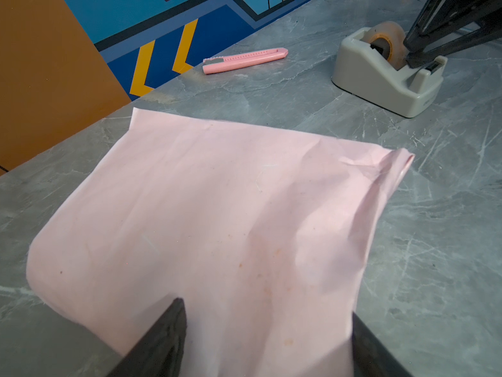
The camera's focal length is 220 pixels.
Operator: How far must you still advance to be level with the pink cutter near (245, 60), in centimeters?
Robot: ~34 cm
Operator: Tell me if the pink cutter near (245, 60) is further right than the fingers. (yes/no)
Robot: No
